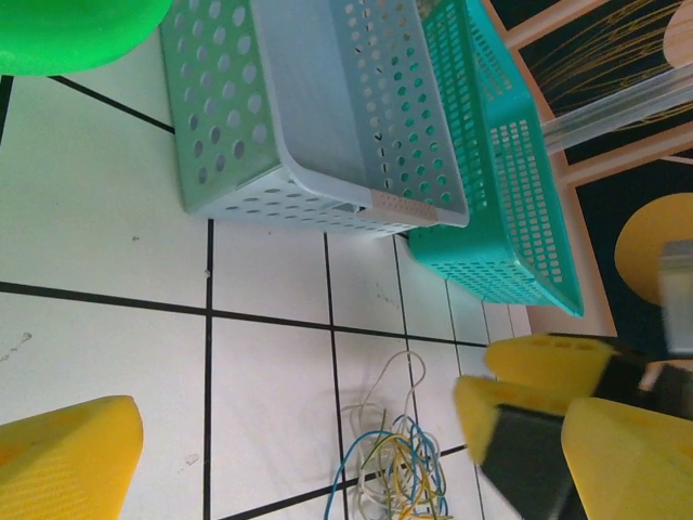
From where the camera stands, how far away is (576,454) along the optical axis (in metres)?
0.090

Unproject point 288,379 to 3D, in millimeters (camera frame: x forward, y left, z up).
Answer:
(256, 33, -70)

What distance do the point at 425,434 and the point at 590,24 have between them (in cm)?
57.1

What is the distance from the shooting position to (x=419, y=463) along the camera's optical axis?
0.315 meters

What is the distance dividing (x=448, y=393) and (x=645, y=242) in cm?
48.5

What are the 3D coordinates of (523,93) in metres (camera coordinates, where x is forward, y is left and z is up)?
(0.609, -0.256, 0.241)

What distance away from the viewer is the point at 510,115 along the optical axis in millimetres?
623

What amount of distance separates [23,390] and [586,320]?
2.460 feet

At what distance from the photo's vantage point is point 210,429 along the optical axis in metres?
0.208

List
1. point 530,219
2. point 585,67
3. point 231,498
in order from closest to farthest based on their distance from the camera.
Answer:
1. point 231,498
2. point 530,219
3. point 585,67

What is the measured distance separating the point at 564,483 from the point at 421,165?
255mm

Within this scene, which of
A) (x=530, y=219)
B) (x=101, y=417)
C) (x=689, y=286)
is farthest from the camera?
(x=530, y=219)

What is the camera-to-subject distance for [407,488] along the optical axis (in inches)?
12.08

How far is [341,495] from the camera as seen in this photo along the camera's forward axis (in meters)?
0.265

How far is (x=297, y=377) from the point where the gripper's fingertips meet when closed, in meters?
0.175

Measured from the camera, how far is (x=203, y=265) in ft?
0.754

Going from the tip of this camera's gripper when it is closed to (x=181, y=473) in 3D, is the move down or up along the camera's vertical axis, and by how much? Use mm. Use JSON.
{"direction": "down", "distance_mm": 61}

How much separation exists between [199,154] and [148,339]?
94 millimetres

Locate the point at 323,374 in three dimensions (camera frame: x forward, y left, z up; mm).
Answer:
(281, 14, -73)

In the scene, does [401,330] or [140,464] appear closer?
[140,464]

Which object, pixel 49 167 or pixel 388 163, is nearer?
pixel 49 167

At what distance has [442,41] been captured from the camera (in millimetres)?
436

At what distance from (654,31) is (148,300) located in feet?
2.392

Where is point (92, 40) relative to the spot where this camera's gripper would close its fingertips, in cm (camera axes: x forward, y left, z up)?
(1.3, 6.5, 9.0)

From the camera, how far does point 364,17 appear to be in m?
0.395

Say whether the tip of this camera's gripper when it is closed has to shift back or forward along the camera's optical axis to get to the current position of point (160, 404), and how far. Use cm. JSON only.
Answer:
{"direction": "forward", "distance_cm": 9.9}

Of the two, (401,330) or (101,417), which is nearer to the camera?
(101,417)
